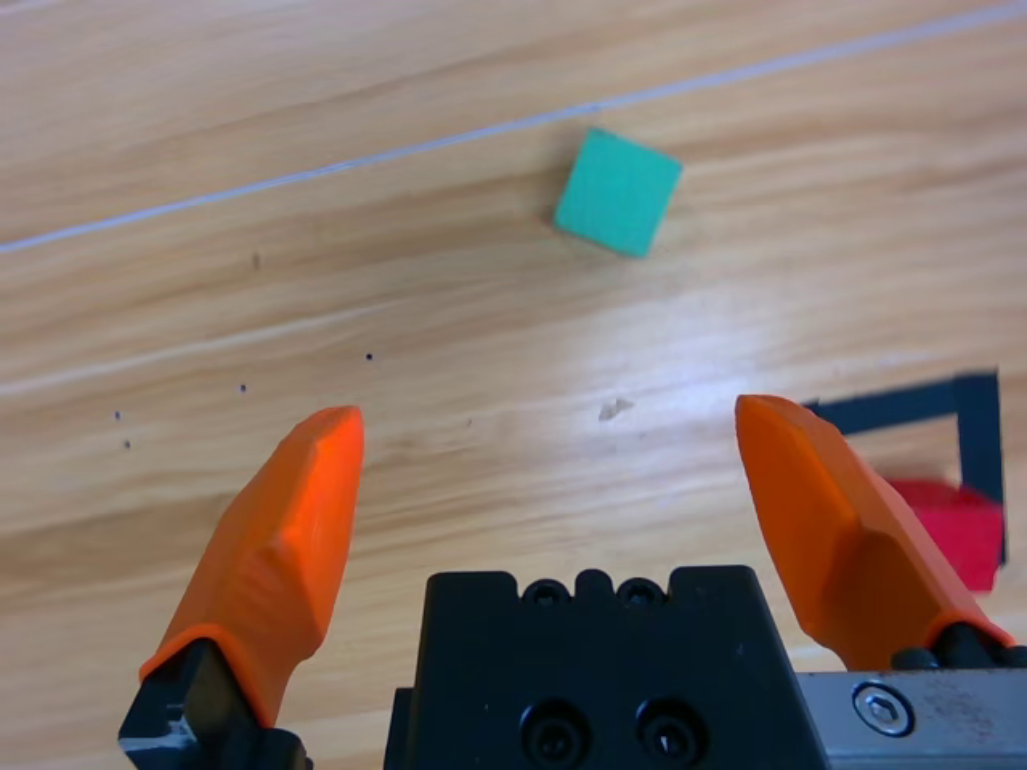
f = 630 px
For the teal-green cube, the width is 0.040 metres.
